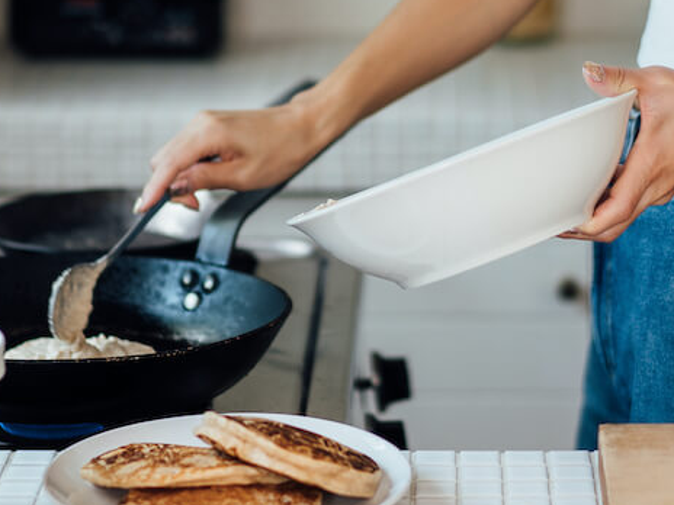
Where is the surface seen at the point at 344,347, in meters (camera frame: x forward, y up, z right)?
(1.52, -0.08, 0.01)

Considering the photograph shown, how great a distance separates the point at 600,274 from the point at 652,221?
0.39 feet

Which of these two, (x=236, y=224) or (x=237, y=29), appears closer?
(x=236, y=224)

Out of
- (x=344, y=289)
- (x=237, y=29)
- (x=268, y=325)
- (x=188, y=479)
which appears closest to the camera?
(x=188, y=479)

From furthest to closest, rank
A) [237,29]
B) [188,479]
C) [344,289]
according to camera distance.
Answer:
[237,29] > [344,289] > [188,479]

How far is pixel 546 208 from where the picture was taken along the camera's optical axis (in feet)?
3.58

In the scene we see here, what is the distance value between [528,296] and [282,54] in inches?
21.9

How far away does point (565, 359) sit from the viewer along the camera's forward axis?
2271 mm

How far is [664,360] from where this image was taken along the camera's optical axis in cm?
140

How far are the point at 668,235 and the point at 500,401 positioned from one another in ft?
3.06

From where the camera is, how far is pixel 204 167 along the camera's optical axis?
54.9 inches

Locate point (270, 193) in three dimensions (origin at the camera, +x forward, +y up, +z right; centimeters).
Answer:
(149, 5, -5)

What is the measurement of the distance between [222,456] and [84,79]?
4.51ft

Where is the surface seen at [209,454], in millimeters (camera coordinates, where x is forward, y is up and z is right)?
(1093, -121, -76)

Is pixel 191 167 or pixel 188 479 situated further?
pixel 191 167

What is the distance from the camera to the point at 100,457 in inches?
43.9

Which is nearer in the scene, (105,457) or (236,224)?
(105,457)

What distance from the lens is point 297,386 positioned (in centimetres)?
142

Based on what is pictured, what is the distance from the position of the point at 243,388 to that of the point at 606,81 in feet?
1.44

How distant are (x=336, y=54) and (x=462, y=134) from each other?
45 centimetres

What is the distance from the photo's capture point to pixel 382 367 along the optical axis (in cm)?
158

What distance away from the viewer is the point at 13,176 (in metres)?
2.23

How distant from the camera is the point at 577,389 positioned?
228 cm
